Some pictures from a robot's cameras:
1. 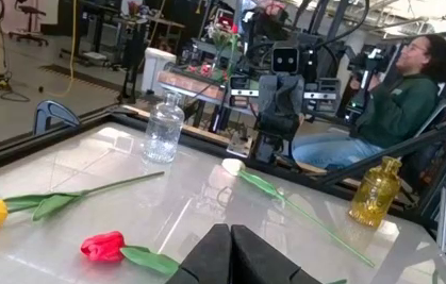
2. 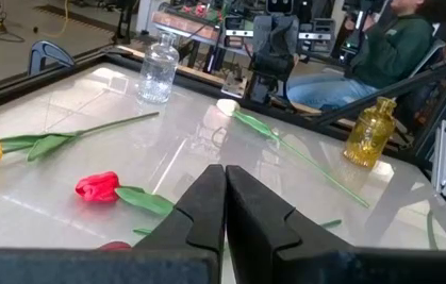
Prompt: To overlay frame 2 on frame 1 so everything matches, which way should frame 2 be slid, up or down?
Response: down

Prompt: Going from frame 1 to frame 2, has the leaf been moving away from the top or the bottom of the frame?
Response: the bottom

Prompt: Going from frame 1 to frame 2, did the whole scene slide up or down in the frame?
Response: up

